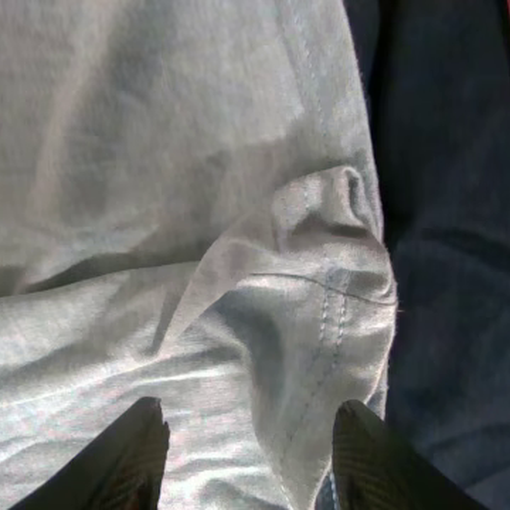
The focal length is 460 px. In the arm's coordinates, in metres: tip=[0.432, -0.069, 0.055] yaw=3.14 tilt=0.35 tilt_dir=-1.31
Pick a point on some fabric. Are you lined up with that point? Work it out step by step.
Fabric: at (89, 207)
Going straight down, the gripper lands at: (262, 354)
Offset right in the picture ≈ -0.061 m
Offset up in the picture ≈ 0.044 m
Picture right, in the arm's axes = (cos(yaw), sin(yaw)) = (cos(3.14), sin(3.14)) = (-1.000, 0.002)
Picture up, in the arm's axes = (-sin(yaw), cos(yaw)) = (-0.002, -1.000)
Move = offset right × picture right + offset up × picture up = -0.061 × (-1.000, 0.002) + 0.044 × (-0.002, -1.000) = (0.061, -0.044) m
New position = tip + move = (0.432, -0.069) + (0.061, -0.044) = (0.493, -0.113) m
Length of the move = √(0.061² + (-0.044)²) = 0.075 m
Lined up (within 0.02 m)? 0.075 ≥ 0.02, so no
